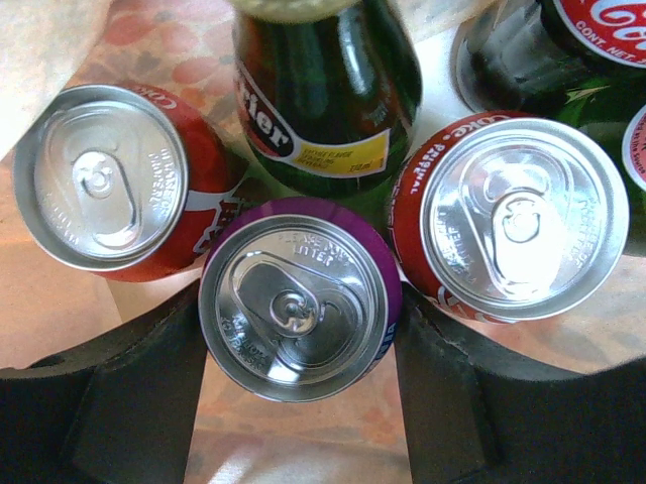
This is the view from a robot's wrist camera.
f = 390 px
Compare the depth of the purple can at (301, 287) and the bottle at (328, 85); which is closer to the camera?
The bottle
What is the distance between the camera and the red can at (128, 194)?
11.0 cm
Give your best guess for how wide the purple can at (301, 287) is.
5.9 cm
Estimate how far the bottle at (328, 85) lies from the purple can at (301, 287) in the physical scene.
5.4 cm
